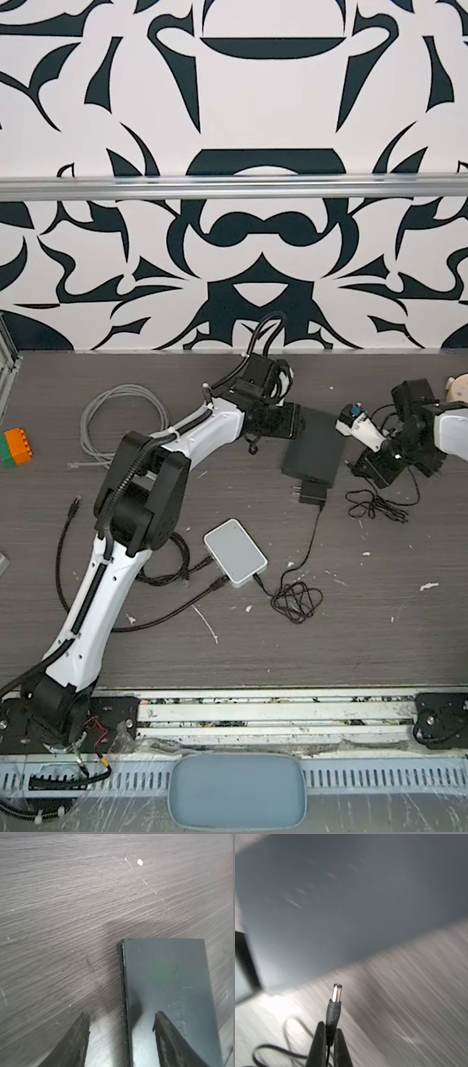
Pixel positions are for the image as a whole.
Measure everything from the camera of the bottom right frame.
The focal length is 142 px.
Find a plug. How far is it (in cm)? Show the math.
Location: (335, 999)
Edge pixels: (328, 1046), (337, 983)
Span in pixels = √((337 − 328)² + (1046 − 983)²) = 64 px
Real span ≈ 3.6 cm
Distance = focal length × real span ÷ span in pixels = 142 × 3.6 ÷ 64 = 8.0 cm
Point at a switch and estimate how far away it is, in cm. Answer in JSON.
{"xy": [351, 903], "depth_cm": 9.3}
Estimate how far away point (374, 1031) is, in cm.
11.3
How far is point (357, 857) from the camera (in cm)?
9.3
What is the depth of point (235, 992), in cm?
10.3
